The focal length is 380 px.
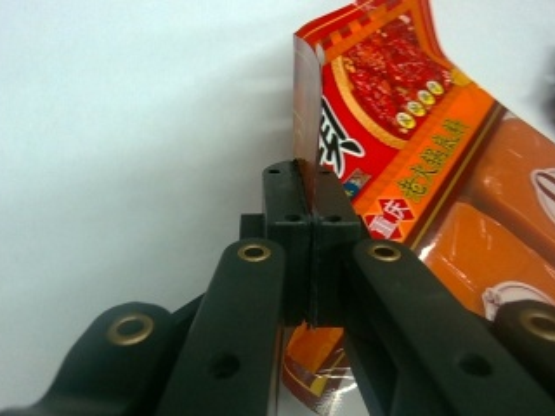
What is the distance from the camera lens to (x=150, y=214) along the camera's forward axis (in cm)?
11.6

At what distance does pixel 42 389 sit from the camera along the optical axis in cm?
8.7

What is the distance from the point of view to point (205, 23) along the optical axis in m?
0.17

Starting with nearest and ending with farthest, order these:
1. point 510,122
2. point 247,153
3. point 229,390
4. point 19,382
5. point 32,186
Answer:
point 229,390, point 19,382, point 32,186, point 247,153, point 510,122

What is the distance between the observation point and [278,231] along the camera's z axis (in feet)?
0.27

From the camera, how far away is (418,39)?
19.1 cm

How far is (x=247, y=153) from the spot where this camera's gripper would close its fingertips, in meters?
0.04

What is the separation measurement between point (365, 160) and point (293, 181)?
48 millimetres

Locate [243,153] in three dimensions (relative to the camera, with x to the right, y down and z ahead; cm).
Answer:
(-1.2, -2.0, 13.9)

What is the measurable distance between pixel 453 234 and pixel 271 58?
107 millimetres

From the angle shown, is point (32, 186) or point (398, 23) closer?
point (32, 186)

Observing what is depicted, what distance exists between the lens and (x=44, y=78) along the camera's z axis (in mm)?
128

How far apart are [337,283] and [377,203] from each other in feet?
0.18

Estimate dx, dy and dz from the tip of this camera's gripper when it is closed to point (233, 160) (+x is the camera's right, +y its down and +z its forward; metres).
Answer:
(-0.019, -0.013, 0.028)

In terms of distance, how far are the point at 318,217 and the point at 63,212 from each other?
0.08m

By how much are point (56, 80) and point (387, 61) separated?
0.14 meters

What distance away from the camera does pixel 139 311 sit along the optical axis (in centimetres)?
6.1

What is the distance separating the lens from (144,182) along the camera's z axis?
12.1 centimetres

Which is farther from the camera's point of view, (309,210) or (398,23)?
(398,23)

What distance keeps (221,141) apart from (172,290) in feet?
0.19

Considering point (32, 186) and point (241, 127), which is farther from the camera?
point (241, 127)

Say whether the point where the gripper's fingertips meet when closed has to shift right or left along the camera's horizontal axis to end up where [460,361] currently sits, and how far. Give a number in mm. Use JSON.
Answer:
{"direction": "right", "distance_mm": 21}

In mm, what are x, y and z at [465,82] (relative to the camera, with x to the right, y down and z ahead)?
(94, -63, 188)

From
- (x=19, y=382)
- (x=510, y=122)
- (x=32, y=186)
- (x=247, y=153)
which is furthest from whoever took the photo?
(x=510, y=122)

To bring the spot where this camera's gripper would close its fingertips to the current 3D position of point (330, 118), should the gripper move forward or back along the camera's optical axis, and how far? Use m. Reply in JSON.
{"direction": "forward", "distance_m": 0.041}

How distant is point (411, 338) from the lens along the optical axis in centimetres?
5.3

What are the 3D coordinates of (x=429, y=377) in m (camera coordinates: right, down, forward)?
(0.019, 0.021, 0.047)
